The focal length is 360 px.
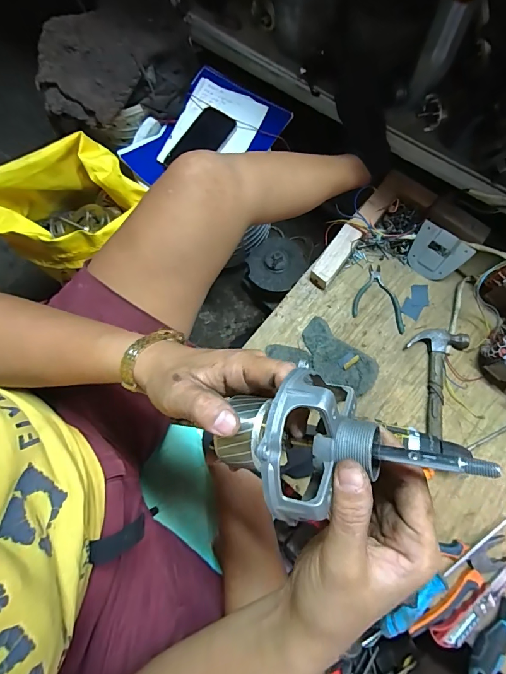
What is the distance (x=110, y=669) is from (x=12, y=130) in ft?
5.20

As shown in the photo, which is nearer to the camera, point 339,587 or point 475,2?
point 339,587

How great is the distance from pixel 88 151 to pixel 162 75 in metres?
0.22

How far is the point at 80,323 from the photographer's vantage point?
33.1 cm

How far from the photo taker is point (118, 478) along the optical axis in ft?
1.40

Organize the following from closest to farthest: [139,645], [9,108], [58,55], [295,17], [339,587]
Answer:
[339,587]
[139,645]
[295,17]
[58,55]
[9,108]

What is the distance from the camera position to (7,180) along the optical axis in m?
0.65

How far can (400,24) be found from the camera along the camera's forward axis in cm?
51.3

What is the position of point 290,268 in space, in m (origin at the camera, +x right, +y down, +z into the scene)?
(0.100, -0.185, 0.895)

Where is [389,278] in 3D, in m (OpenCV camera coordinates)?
(0.265, -0.119, 0.657)

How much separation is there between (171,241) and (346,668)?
0.87m

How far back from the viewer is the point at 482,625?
534mm

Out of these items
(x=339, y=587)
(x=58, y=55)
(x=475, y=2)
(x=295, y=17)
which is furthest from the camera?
(x=58, y=55)

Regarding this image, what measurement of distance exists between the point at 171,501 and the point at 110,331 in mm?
332

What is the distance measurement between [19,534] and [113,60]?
768 millimetres

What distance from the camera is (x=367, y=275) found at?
0.66 m

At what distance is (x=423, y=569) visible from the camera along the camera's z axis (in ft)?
0.66

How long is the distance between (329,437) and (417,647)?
2.562ft

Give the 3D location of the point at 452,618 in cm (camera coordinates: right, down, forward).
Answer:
(28.7, 39.0, 53.9)

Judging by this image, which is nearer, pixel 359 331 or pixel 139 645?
pixel 139 645

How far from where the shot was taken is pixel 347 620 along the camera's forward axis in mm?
204

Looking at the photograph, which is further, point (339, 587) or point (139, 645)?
point (139, 645)

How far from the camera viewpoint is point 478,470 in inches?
7.01
